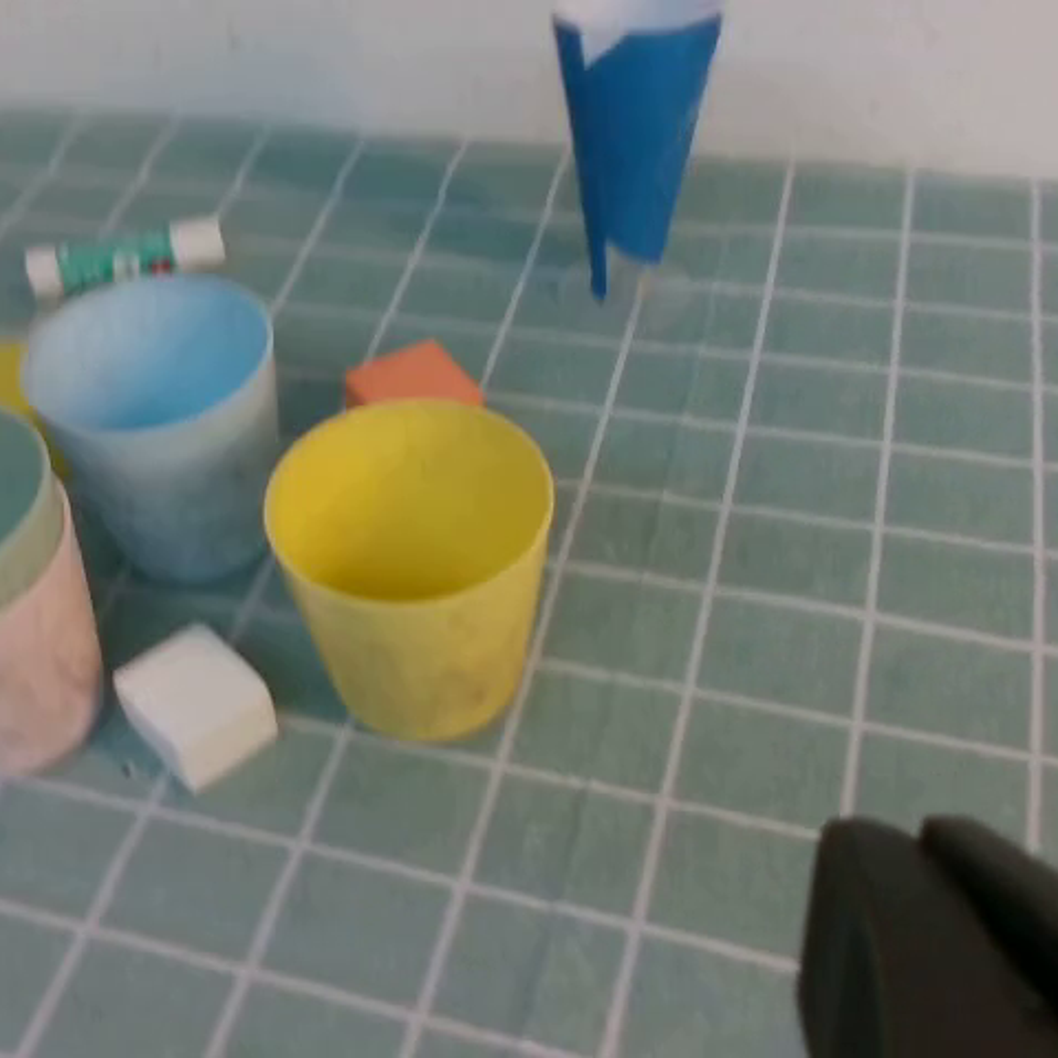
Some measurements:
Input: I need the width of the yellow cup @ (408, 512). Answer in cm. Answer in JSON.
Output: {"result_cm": 7.6}
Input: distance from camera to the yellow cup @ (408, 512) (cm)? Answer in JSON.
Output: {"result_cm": 42.1}
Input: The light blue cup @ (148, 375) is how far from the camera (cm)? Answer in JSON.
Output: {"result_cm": 46.0}
